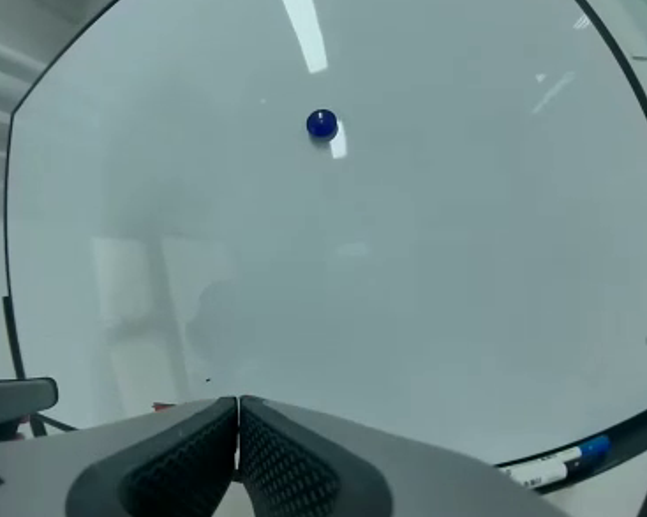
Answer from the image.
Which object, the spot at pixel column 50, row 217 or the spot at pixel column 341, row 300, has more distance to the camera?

The spot at pixel column 50, row 217.

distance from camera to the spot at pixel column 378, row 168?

247 millimetres.

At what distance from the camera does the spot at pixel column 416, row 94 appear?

242 millimetres.

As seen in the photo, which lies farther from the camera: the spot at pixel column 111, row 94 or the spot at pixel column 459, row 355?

The spot at pixel column 111, row 94.

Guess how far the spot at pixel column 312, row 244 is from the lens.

254 millimetres.

